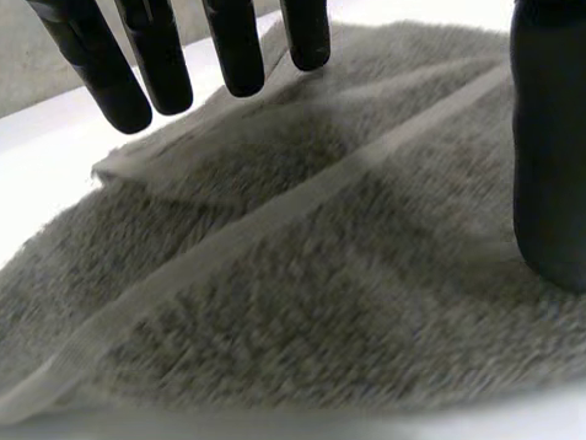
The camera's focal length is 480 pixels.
The estimated depth of point [42, 108] from the camera is 49.5 centimeters.
The distance between the camera and point [0, 76] comes out to 49.8 centimeters.
Looking through the camera, point [364, 19] is about 50.5 centimeters away.
The distance of point [42, 108] from point [43, 108] is about 0.3 centimeters.
Point [12, 30] lies at roughly 48.9 centimeters from the camera.
Point [43, 108] is at a depth of 49.4 centimeters.
The estimated depth of point [472, 11] from the camera is 46.1 centimeters.
Relative to the camera, point [14, 205] sits at a depth of 30.6 centimeters.
